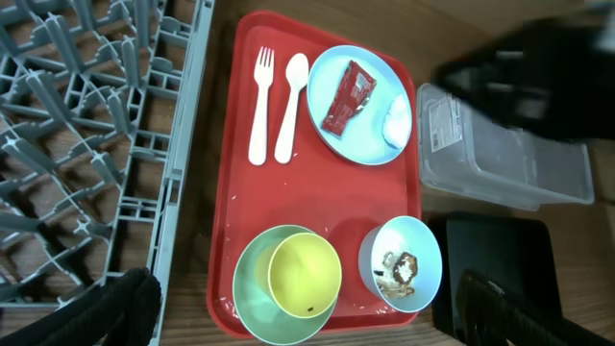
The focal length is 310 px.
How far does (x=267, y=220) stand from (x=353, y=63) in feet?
0.882

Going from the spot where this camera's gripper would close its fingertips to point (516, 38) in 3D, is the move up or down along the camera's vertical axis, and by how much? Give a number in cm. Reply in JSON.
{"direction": "up", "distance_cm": 12.1}

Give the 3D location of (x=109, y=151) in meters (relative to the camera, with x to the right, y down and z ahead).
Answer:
(-0.203, -0.023, 0.315)

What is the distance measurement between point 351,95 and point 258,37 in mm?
150

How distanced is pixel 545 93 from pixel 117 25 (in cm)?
40.8

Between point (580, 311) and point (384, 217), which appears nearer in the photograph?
point (384, 217)

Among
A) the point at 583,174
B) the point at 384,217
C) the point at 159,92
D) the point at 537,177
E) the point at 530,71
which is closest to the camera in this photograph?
the point at 530,71

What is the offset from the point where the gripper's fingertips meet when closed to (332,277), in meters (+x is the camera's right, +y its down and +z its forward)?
(0.024, 0.067, 0.210)

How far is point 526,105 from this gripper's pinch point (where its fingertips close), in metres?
0.187

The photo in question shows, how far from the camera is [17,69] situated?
0.284 m

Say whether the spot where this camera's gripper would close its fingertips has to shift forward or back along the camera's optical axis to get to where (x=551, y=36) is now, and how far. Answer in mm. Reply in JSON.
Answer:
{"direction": "forward", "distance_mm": 87}

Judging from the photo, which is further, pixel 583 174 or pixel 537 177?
pixel 537 177

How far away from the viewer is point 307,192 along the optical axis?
15.92 inches

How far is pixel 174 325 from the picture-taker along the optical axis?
0.311m

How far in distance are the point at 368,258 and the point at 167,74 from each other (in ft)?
1.045

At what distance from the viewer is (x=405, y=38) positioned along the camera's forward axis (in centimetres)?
55.6

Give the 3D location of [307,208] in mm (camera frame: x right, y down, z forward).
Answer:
(-2, 44, 400)

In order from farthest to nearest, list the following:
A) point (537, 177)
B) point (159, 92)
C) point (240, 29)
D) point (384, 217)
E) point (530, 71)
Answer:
point (537, 177) → point (384, 217) → point (240, 29) → point (159, 92) → point (530, 71)

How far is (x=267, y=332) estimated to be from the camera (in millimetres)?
325

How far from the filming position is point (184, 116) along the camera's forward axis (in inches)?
10.27

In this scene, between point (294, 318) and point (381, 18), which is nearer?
point (294, 318)

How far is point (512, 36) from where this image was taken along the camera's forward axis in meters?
0.201

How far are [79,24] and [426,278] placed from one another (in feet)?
1.679

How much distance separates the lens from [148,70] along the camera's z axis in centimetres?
33.5

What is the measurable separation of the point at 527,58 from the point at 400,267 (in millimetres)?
295

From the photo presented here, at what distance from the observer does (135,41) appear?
264 mm

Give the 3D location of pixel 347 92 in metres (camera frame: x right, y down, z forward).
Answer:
(0.057, -0.117, 0.451)
